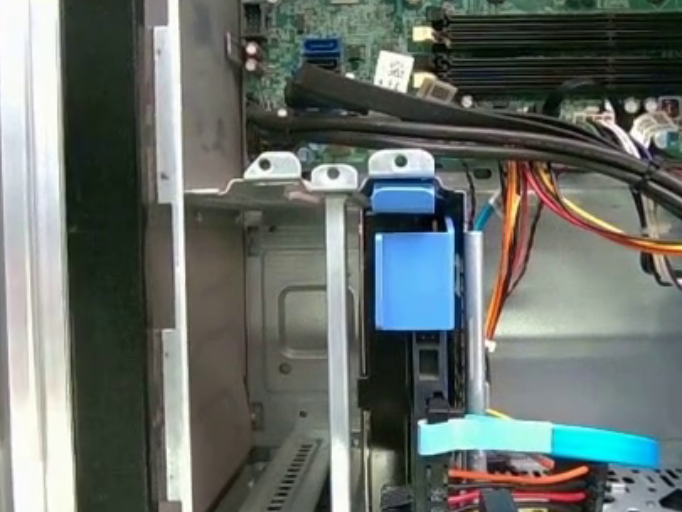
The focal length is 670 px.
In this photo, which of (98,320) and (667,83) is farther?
(667,83)

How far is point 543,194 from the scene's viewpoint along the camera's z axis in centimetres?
25.0

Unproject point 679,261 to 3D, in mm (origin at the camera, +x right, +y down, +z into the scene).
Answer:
(157, 3, 294)

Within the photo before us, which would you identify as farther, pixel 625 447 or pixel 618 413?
pixel 618 413

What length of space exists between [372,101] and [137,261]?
0.392ft

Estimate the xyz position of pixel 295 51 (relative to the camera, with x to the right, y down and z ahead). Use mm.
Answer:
(-21, -97, 319)

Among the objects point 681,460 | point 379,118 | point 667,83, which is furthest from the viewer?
point 681,460

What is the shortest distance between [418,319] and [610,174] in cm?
12.1

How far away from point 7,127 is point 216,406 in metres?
0.19

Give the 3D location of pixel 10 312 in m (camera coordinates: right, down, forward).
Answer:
(-0.168, 0.029, 0.358)

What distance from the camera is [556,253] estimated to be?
32.6 centimetres

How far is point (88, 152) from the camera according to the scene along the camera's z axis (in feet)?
0.55

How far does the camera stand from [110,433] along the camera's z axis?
0.557 ft

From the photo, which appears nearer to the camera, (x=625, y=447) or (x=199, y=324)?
(x=625, y=447)

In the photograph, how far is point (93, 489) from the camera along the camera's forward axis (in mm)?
171

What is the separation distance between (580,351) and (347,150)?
0.15m

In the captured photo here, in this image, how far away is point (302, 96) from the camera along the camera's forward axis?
284 millimetres

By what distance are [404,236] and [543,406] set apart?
0.19 m

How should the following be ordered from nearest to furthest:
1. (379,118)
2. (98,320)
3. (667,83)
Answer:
1. (98,320)
2. (379,118)
3. (667,83)

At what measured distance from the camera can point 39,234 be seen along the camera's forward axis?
13.94 inches

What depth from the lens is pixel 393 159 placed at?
17.4cm

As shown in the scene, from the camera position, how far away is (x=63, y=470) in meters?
0.36
